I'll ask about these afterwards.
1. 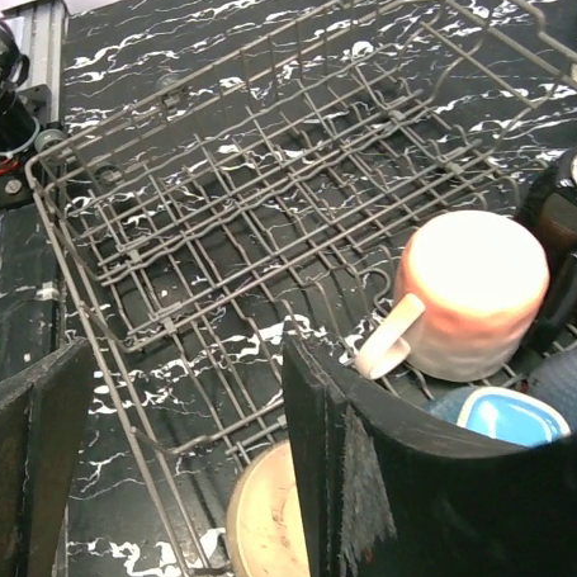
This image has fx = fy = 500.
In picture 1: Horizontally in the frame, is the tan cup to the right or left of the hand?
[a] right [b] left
a
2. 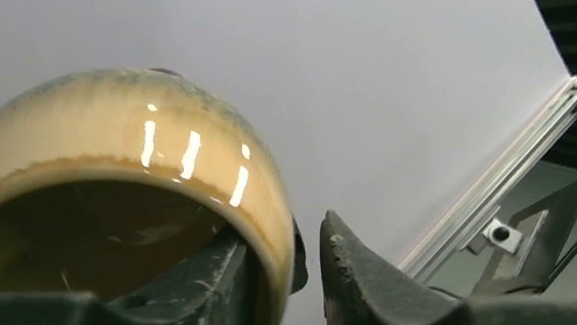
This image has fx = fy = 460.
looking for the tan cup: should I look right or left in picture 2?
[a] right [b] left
b
